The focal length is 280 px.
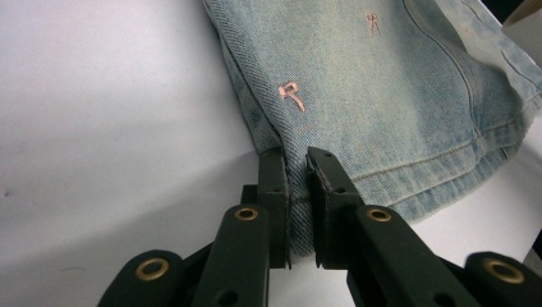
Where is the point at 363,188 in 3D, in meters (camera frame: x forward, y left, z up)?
(0.120, -0.040, -0.015)

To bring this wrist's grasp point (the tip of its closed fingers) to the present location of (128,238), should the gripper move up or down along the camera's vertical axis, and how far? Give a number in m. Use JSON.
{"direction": "down", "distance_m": 0.019}

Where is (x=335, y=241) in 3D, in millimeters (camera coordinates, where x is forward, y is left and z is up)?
(77, -18, -24)

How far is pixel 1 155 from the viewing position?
0.08 meters

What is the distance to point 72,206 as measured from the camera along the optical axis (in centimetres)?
8.2

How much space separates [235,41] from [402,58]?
132 millimetres

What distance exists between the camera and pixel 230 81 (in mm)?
129

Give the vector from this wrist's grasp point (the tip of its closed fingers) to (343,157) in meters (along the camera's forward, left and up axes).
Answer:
(0.009, -0.022, 0.006)

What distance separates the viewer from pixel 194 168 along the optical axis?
10.5 centimetres

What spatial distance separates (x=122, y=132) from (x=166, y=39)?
0.05 m

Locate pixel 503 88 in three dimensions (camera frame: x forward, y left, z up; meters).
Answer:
(0.216, -0.182, 0.051)

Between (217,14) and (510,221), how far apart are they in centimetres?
22.7

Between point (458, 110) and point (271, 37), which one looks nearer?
point (271, 37)

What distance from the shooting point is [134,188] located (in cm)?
9.2

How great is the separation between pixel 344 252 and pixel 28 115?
0.346ft

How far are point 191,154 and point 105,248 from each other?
4.2 centimetres

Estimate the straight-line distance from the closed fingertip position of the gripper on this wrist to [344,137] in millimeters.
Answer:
32

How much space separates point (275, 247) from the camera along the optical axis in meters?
0.07

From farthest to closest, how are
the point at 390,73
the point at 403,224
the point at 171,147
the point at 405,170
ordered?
the point at 390,73, the point at 405,170, the point at 171,147, the point at 403,224

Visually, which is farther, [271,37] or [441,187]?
[441,187]

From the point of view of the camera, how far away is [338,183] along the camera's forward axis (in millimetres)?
80

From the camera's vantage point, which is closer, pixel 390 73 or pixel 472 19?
pixel 390 73

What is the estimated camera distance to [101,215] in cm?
8.5

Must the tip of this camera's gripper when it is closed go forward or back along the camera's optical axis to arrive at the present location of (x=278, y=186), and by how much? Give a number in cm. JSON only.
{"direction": "back", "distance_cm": 3.6}

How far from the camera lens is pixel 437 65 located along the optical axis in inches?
7.53

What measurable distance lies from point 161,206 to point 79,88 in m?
0.05

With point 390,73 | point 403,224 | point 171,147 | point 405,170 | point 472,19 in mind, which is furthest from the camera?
point 472,19
